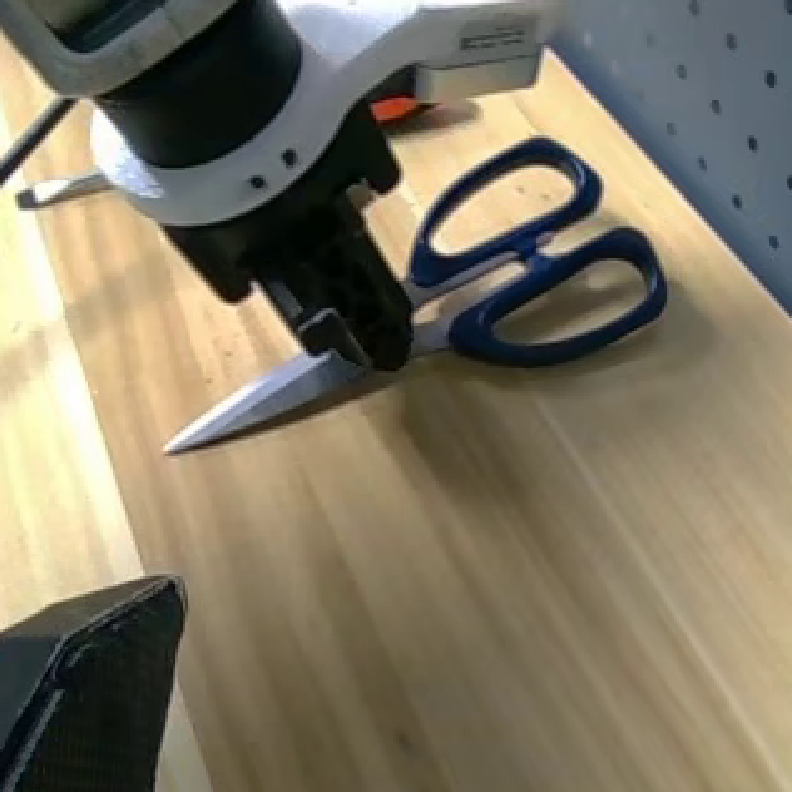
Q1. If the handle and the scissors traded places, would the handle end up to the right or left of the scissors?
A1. Left

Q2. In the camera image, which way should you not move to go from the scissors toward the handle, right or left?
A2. Left

